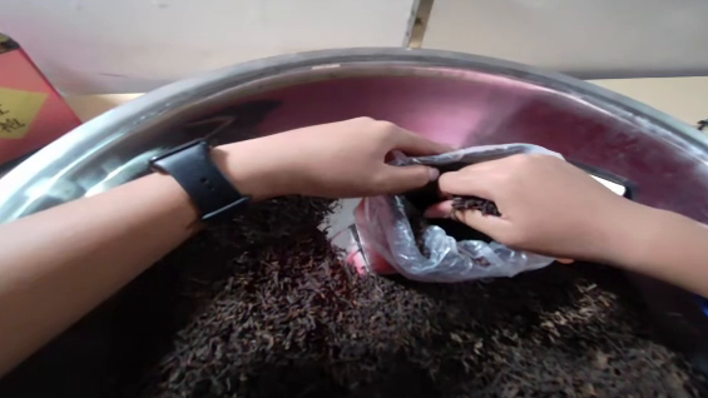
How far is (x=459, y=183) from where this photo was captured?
0.254m

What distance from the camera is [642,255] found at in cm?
21.4

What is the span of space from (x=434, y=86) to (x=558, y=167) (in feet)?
0.779

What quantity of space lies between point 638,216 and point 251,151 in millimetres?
226

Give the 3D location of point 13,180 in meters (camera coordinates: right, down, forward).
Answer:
(-0.216, -0.019, 0.276)

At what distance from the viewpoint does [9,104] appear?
1.426 feet

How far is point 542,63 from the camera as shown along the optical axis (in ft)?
2.236

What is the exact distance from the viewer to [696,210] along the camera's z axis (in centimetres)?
35.2

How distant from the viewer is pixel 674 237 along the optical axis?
0.707ft

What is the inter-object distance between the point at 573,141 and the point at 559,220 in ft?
0.837

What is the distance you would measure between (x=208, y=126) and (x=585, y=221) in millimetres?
336

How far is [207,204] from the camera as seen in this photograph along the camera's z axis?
0.209 m

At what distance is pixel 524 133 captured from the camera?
1.496ft

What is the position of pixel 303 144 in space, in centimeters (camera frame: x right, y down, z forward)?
(-3.0, -4.3, 23.5)

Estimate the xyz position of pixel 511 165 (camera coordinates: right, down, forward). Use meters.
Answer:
(0.098, -0.026, 0.237)

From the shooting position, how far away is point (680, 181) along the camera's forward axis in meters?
0.352
